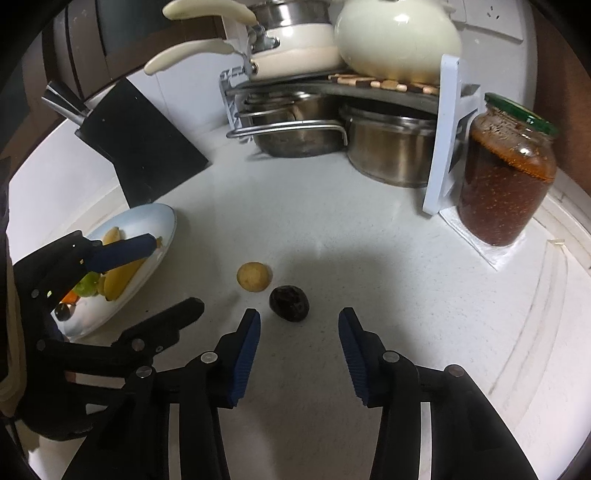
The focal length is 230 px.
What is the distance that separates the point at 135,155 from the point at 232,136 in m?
0.169

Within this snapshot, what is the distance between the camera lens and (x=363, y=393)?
6.9cm

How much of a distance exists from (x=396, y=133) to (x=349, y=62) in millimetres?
112

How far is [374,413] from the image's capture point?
11.6cm

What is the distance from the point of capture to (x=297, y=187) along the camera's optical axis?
0.288m

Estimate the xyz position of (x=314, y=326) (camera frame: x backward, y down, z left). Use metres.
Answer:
(-0.165, 0.054, -0.012)

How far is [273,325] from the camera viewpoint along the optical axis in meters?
0.170

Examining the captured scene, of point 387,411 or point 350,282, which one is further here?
point 350,282

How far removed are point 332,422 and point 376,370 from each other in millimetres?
80

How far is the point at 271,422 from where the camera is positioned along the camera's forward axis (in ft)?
0.400

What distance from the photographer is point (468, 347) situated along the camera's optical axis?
0.128m

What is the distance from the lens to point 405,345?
14.3 centimetres

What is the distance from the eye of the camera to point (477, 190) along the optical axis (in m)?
0.163

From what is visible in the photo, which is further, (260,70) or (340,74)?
(260,70)

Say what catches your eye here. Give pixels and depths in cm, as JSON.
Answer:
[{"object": "rack", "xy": [443, 122], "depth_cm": 12.8}, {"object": "pale blue plate", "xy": [163, 218], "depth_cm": 26.5}, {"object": "tan fruit", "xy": [254, 277], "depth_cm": 17.9}, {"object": "dark fruit", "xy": [289, 304], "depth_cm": 15.7}, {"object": "black knife block", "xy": [140, 148], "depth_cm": 27.1}]

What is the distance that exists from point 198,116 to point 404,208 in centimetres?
43.7

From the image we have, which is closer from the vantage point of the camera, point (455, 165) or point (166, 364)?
point (166, 364)

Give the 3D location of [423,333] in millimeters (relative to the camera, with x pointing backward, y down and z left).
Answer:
(-145, 59, -94)
